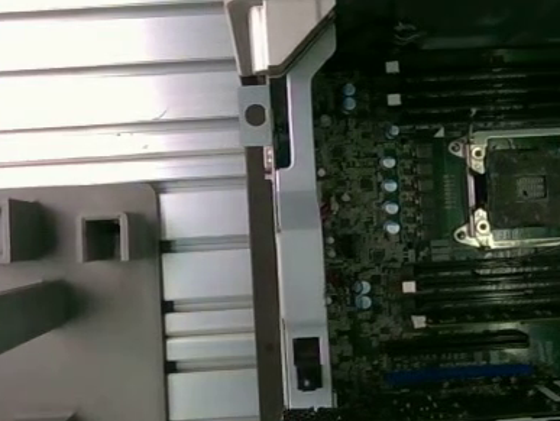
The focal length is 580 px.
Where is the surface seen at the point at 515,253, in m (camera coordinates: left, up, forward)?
(-0.150, -0.028, 0.364)

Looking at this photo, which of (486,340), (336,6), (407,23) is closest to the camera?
(336,6)

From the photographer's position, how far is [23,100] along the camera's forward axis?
15.03 inches

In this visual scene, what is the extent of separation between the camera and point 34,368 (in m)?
0.372

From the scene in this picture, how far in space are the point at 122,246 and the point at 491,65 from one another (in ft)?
0.842

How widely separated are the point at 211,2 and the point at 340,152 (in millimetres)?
136

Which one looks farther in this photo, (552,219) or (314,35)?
(552,219)

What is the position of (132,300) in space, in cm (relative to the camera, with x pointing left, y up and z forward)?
(9.6, -5.9, 37.6)

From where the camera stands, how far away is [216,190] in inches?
15.06

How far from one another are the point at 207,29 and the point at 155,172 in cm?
10.3

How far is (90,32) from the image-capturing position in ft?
1.259

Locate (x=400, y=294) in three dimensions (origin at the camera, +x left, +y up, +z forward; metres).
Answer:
(-0.075, -0.053, 0.361)

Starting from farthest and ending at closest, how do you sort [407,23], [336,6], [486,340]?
[486,340], [407,23], [336,6]

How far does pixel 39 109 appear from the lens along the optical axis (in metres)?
0.382

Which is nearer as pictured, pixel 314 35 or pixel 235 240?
pixel 314 35

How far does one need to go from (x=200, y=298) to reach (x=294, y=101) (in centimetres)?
19.1

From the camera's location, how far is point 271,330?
1.190 feet

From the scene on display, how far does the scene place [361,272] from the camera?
362 millimetres

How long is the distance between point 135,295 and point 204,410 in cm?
8.8

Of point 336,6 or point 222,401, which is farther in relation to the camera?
point 222,401

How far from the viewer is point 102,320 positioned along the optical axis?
1.229 ft

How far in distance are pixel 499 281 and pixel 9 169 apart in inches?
12.91

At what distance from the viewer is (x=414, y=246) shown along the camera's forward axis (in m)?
0.363
